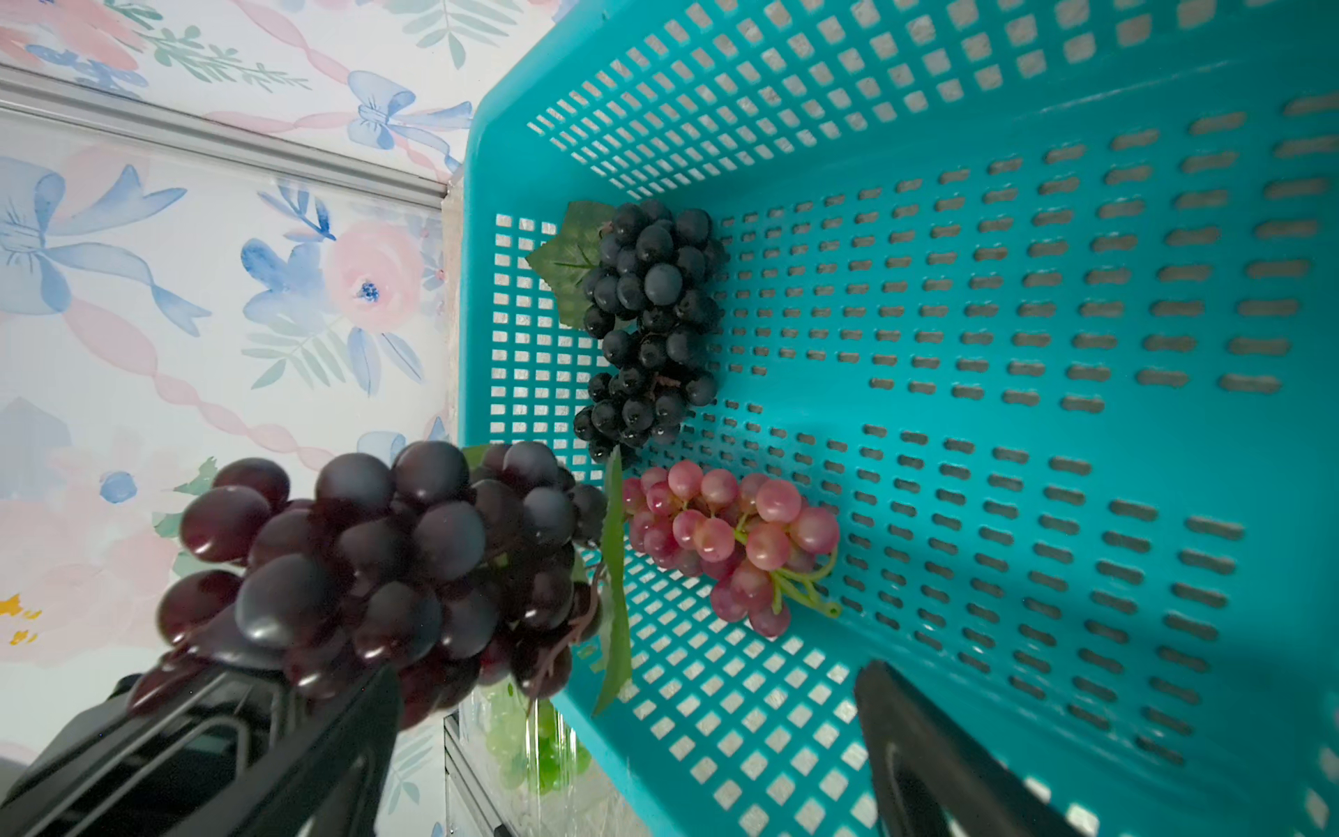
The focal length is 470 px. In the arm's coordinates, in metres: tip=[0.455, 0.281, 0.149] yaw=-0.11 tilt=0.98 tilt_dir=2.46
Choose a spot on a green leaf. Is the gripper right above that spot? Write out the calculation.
Green leaf: at (573, 253)
Going straight down, the gripper lands at: (923, 565)
Offset right in the picture: about -0.176 m
Offset up in the picture: about 0.146 m
Picture right, in the arm's axes = (cos(yaw), sin(yaw)) = (cos(-0.11), sin(-0.11)) = (0.994, -0.110)
Picture up, in the arm's axes = (-sin(yaw), cos(yaw)) = (0.110, 0.994)
Move = offset right * picture right + offset up * picture up = -0.176 * (0.994, -0.110) + 0.146 * (0.110, 0.994) = (-0.159, 0.164) m
Goal = tip + move = (0.455, 0.281) + (-0.159, 0.164) = (0.296, 0.445) m
Length of the move = sqrt((-0.159)^2 + 0.164^2) = 0.228 m
Lined up (within 0.02 m)? 0.228 >= 0.02, so no
